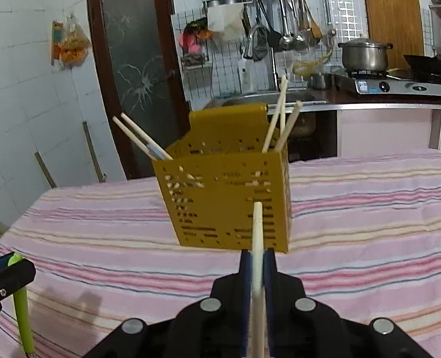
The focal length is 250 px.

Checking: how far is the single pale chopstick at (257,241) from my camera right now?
0.13 m
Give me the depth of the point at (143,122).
1.75 m
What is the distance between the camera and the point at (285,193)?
0.27 m
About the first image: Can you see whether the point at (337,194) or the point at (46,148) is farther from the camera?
The point at (46,148)
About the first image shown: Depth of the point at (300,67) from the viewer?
1.35 m
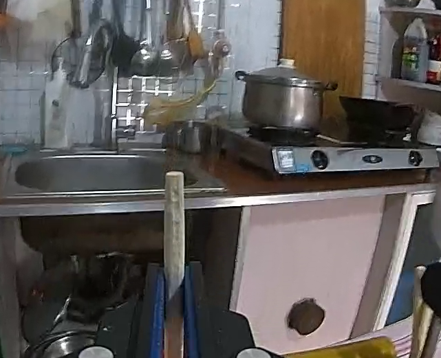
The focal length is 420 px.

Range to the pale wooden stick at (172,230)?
0.13 m
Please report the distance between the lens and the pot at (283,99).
1.17 m
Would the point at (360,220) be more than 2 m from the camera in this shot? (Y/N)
N
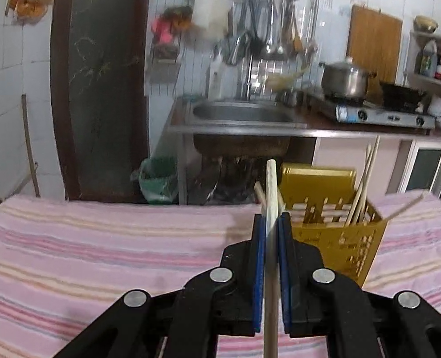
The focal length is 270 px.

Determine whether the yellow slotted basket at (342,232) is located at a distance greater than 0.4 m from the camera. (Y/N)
N
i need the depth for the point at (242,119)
1.17 m
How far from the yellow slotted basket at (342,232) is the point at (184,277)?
0.23 m
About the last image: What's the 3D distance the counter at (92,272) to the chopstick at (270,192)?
0.35 m
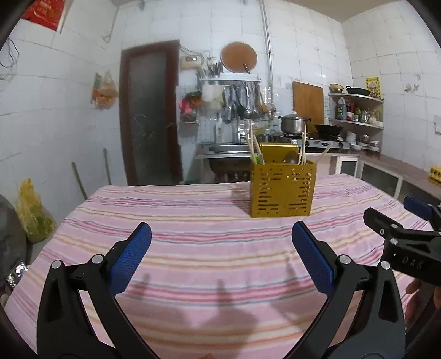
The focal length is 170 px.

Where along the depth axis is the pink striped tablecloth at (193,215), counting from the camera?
0.40 m
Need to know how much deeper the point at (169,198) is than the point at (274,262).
0.23 m
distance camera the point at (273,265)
0.24 m
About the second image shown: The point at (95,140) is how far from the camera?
1.33 m
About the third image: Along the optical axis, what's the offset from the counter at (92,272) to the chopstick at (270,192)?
-0.24 m
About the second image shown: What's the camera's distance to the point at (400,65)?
1.75 m
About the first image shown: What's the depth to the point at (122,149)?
1.88 m
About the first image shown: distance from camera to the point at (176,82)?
1.58 m
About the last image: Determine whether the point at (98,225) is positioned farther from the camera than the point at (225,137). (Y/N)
N
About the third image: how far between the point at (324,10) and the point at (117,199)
1.83 m
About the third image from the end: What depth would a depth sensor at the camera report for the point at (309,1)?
1.55 m
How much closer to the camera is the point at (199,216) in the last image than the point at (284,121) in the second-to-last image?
0.78 m
